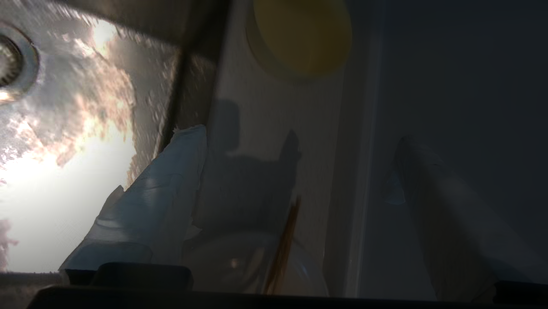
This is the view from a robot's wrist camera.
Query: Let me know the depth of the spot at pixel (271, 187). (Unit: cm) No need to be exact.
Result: 30
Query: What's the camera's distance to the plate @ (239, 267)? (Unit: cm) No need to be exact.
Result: 27
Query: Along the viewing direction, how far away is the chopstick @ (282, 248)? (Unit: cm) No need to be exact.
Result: 28
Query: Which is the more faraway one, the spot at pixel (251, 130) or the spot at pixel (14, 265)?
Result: spot at pixel (14, 265)
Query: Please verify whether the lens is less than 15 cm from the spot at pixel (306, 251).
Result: no
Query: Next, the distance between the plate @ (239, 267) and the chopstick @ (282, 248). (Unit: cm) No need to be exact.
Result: 5
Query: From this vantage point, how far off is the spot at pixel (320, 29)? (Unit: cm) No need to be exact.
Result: 33
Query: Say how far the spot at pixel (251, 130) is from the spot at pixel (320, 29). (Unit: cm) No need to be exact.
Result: 15
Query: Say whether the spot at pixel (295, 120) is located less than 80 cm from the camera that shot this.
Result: yes
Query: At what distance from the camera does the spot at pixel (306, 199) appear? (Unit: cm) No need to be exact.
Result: 31
